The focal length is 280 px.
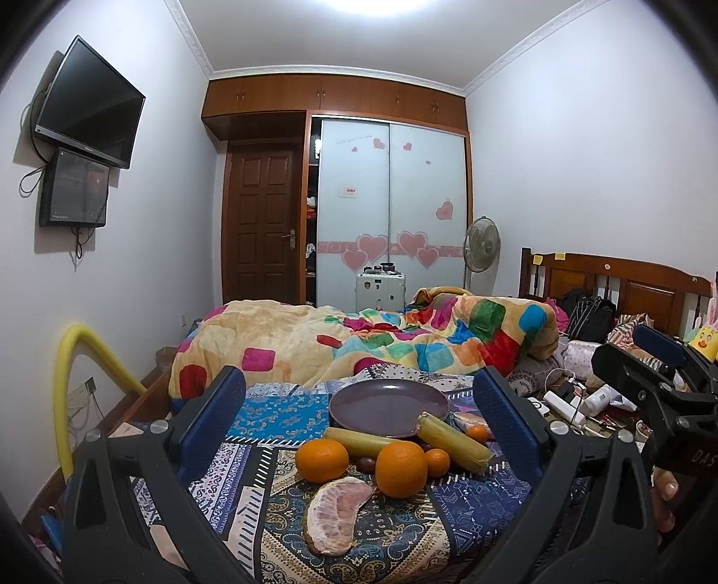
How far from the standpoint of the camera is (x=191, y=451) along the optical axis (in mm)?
61

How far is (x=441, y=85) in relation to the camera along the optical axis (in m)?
2.102

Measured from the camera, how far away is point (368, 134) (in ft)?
7.065

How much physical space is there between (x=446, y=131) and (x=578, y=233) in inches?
63.78

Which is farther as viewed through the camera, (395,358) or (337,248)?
(337,248)

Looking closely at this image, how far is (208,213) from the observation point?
2.408 metres

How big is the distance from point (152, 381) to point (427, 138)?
2911 millimetres

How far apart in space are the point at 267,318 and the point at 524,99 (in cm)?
219.6

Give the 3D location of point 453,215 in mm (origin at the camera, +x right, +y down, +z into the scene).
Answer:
(852, -670, 2353)

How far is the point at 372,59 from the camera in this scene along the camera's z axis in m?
1.789

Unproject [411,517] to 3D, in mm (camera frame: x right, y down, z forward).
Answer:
(51, 228, 202)

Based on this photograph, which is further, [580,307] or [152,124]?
[152,124]

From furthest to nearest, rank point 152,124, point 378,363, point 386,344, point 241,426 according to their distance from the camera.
point 152,124
point 386,344
point 378,363
point 241,426

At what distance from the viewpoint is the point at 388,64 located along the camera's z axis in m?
1.867

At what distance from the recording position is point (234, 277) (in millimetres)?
2690

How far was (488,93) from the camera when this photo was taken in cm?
179.2

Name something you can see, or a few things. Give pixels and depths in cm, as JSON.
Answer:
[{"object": "purple plate", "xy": [388, 407], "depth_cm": 43.1}, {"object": "pomelo segment", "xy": [334, 515], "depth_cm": 19.7}, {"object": "patterned bedspread", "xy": [251, 508], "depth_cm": 20.5}]

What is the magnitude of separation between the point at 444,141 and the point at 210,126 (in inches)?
89.35
